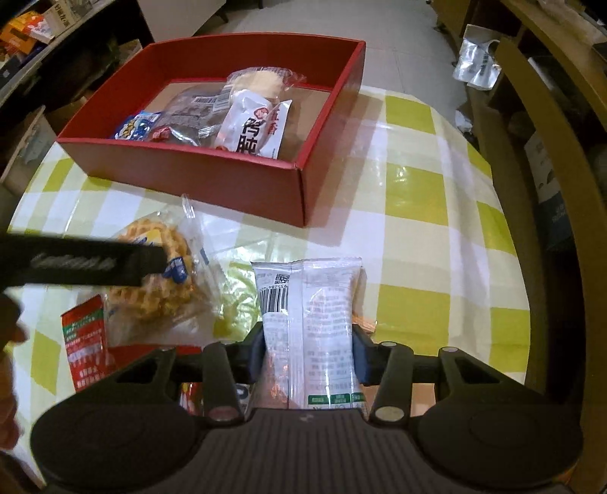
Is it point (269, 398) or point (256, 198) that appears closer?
point (269, 398)

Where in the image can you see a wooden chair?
[550,152]

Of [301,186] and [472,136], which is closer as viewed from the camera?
[301,186]

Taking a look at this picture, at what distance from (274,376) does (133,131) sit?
0.293 meters

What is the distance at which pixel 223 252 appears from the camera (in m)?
0.210

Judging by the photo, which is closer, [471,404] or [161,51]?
[471,404]

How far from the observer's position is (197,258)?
20.1cm

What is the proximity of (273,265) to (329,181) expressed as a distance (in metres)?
0.111

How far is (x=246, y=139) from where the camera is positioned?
0.691 feet

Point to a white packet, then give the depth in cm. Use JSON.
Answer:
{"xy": [312, 304], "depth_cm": 13.3}

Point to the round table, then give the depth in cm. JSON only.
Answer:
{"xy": [436, 228], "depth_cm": 20.8}

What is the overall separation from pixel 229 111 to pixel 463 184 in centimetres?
23.0

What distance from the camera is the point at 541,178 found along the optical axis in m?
0.359

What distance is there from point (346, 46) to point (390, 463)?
1.001 ft

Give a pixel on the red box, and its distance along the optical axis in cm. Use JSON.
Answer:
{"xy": [190, 171], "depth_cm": 18.3}

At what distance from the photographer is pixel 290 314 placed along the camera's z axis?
0.132 metres

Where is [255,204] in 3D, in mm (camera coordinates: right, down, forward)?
(-36, -44, 200)

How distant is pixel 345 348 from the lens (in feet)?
0.403

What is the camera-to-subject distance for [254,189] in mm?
181

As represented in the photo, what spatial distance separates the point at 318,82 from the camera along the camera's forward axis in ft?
0.874

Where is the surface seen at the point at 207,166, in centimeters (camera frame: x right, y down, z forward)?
(-6.4, -6.4, 17.0)

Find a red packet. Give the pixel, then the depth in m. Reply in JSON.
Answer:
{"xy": [84, 342], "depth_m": 0.181}
